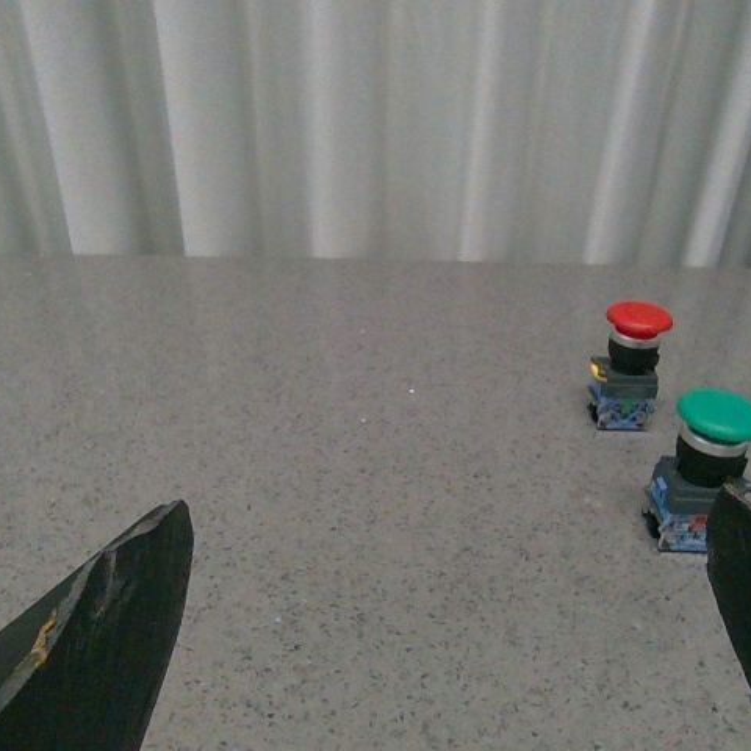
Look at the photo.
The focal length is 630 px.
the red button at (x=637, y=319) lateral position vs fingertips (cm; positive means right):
14.2
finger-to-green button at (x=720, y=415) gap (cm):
21.8
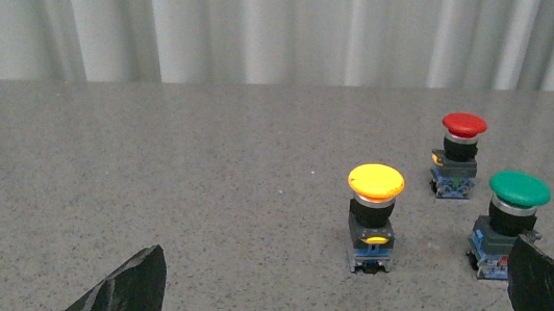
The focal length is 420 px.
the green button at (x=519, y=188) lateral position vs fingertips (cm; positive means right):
14.0
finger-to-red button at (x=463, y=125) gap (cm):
30.4
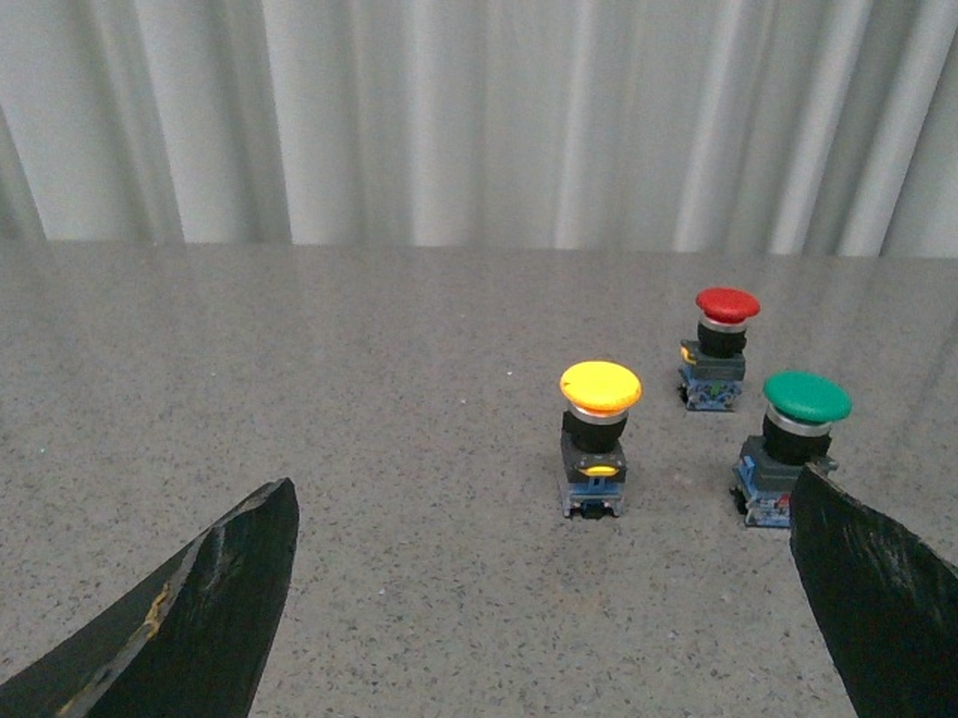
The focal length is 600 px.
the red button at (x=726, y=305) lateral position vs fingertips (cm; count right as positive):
14.3
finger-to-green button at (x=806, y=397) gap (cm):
21.9
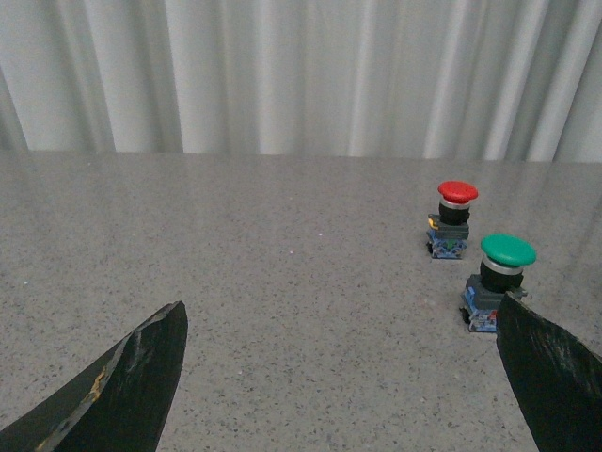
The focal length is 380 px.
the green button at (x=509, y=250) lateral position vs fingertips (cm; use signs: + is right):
14.2
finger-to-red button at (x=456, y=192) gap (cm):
30.3
